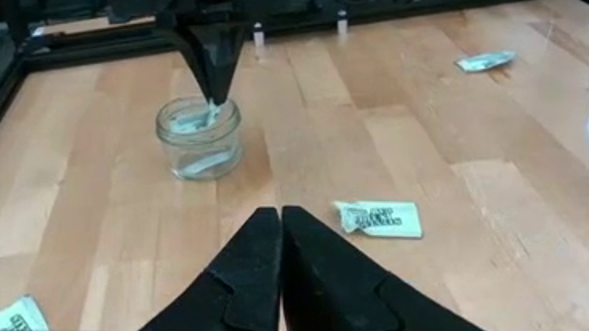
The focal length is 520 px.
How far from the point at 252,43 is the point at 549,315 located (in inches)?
18.05

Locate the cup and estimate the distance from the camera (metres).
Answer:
(197,147), 0.414 metres

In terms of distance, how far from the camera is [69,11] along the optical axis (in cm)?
332.8

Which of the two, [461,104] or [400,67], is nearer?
[461,104]

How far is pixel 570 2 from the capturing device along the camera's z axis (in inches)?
27.03

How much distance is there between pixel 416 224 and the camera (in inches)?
15.09

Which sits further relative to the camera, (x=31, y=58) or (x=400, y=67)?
(x=31, y=58)

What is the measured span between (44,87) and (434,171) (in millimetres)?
462

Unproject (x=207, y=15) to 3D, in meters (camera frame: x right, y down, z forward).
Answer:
(-0.066, -0.112, 0.377)

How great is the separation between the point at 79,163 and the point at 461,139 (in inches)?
13.51

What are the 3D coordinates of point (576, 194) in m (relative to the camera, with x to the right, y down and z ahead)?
(0.199, 0.020, 0.404)

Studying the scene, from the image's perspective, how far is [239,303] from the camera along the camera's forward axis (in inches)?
2.59

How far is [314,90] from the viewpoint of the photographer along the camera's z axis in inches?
21.62

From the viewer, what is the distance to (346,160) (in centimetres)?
44.8

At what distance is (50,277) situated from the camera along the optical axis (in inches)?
13.84

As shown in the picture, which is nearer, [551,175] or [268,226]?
[268,226]

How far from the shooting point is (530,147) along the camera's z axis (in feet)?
1.48

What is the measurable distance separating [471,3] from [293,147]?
0.38 metres
